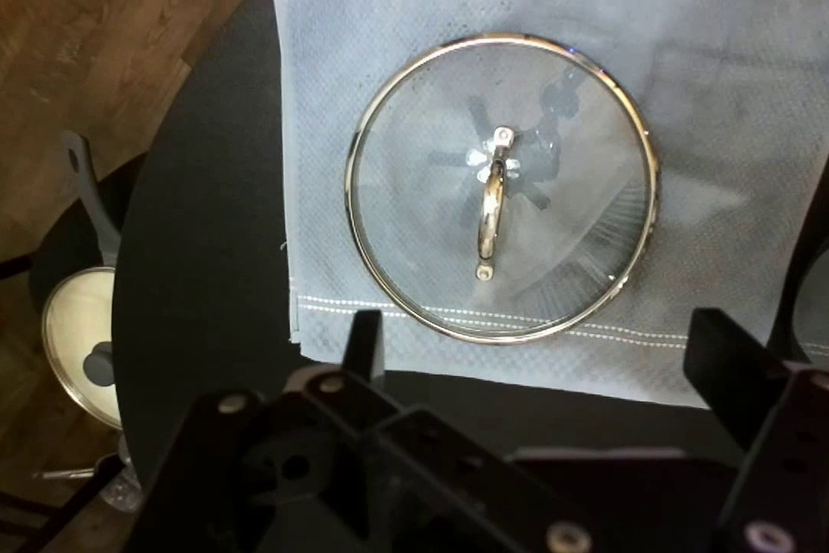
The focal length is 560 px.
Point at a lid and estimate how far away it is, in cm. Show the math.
Position in the image: (454, 244)
Edge pixels: (345, 188), (655, 188)
Apparent span = 655 - 345 = 310 px
Real span ≈ 25.1 cm
Distance from the camera = focal length × real span / apparent span = 560 × 25.1 / 310 = 45.3 cm
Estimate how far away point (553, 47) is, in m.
0.42
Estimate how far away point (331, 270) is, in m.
0.51
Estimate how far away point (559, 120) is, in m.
0.44
